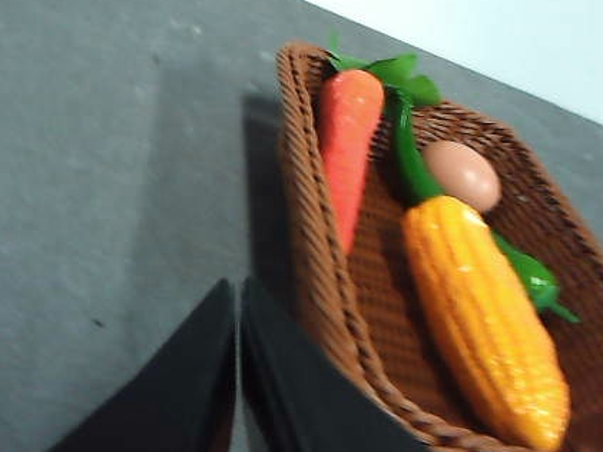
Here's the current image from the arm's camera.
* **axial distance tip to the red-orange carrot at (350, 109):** 10.6 inches.
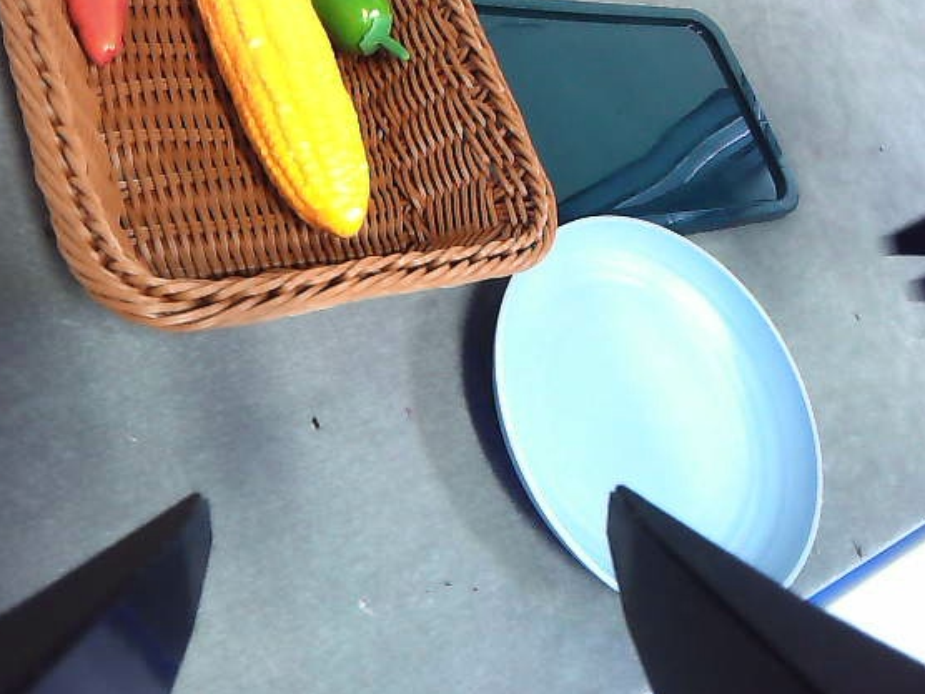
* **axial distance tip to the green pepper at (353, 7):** 10.5 inches.
